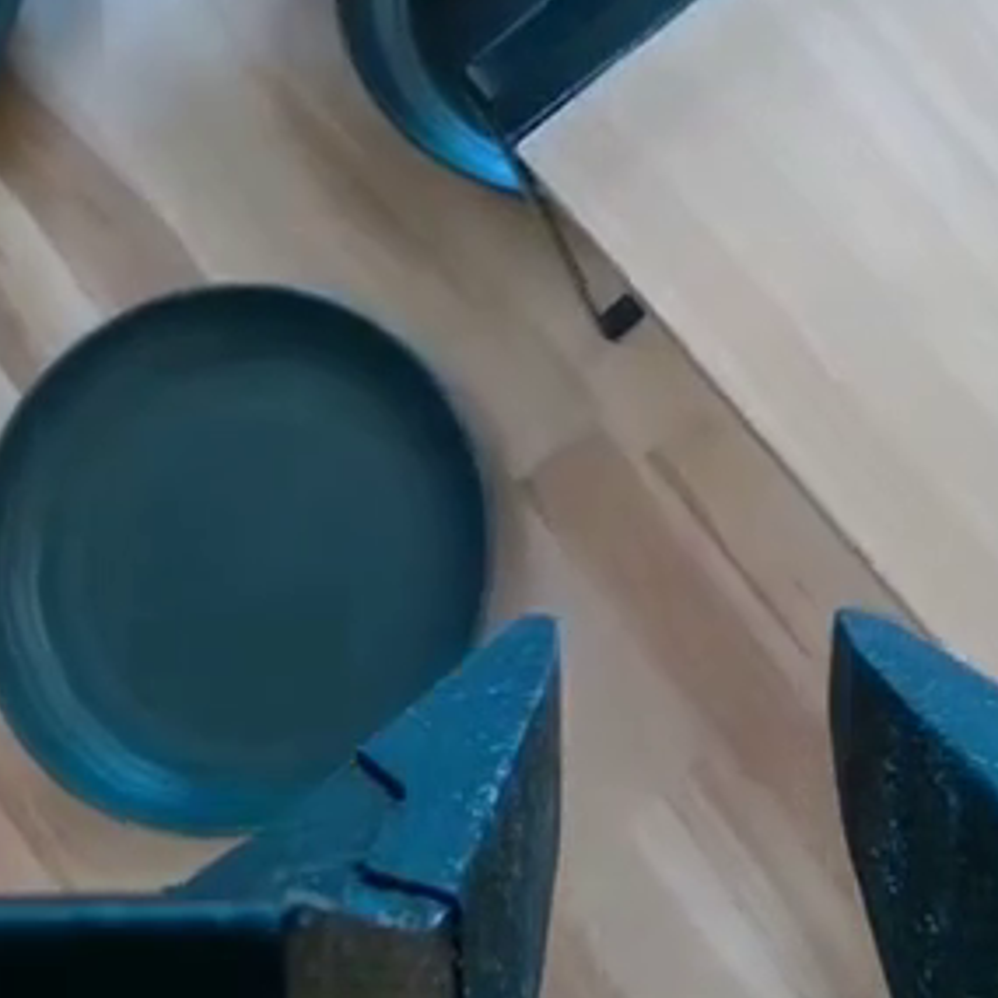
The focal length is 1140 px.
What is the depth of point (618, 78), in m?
0.284
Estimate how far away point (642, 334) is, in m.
0.426
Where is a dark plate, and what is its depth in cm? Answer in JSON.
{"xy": [229, 537], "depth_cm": 42.5}
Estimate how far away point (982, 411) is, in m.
0.262
